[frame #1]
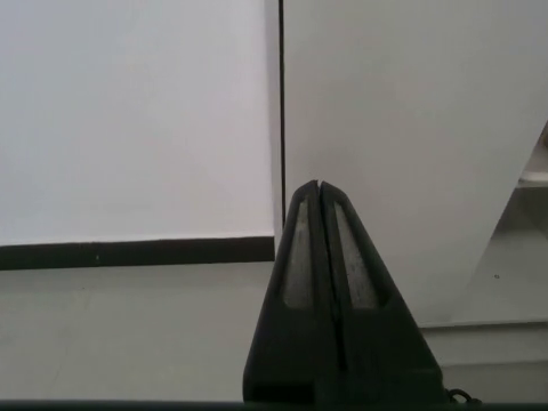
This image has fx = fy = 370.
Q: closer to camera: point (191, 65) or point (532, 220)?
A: point (191, 65)
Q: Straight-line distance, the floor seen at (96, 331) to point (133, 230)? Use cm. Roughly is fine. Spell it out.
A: nineteen centimetres
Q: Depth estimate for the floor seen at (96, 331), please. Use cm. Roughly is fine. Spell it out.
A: sixty-six centimetres
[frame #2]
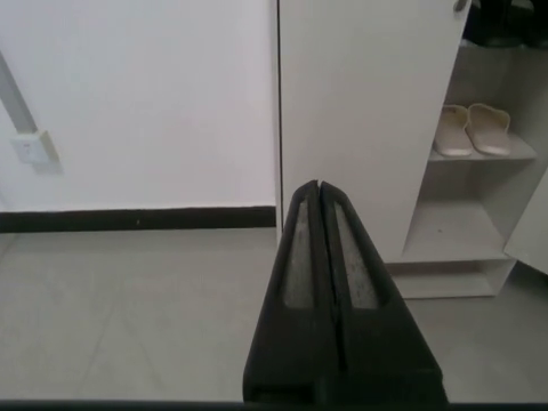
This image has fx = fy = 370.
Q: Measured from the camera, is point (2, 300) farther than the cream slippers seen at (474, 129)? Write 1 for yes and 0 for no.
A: 1
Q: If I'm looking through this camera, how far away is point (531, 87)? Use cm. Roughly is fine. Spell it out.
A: sixty-five centimetres
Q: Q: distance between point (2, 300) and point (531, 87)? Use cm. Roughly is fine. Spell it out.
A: one hundred sixteen centimetres
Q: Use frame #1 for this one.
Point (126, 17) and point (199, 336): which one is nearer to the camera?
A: point (126, 17)
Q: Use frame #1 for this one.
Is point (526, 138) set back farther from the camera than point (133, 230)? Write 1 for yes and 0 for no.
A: 0
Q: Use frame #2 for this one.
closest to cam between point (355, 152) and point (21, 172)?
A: point (355, 152)
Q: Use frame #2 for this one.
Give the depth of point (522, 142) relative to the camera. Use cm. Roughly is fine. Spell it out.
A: sixty-six centimetres
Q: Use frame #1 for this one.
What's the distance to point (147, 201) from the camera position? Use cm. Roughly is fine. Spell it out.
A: sixty-seven centimetres
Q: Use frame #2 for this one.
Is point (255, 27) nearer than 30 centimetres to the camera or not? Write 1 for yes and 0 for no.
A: 0
